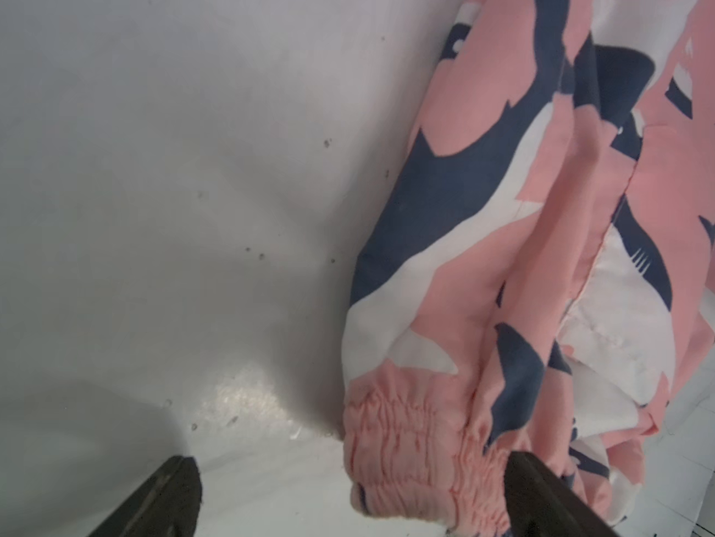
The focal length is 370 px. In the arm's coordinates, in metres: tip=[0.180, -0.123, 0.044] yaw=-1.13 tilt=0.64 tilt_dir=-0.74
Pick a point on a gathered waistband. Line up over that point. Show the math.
Gathered waistband: at (412, 440)
Going straight down, the gripper lands at: (278, 404)
Offset right in the picture ≈ 0.025 m
Offset up in the picture ≈ -0.002 m
Picture right, in the arm's axes = (cos(yaw), sin(yaw)) = (cos(-1.13), sin(-1.13)) = (0.427, -0.904)
Picture up, in the arm's axes = (-sin(yaw), cos(yaw)) = (0.904, 0.427)
Move = offset right × picture right + offset up × picture up = 0.025 × (0.427, -0.904) + (-0.002) × (0.904, 0.427) = (0.009, -0.023) m
Target = tip + move = (0.180, -0.123) + (0.009, -0.023) = (0.189, -0.146) m
Length of the move = √(0.009² + (-0.023)²) = 0.025 m
Lined up before the move (within 0.02 m)? 0.025 ≥ 0.02, so no
